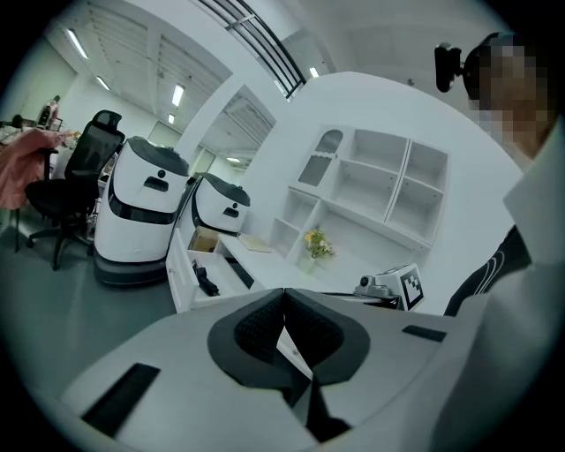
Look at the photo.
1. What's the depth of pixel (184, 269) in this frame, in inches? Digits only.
16.3
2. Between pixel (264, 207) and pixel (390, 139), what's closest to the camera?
pixel (390, 139)
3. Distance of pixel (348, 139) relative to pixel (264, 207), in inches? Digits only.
42.2
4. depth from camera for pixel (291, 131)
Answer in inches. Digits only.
63.2
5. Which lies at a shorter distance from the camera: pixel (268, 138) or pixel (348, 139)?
pixel (348, 139)
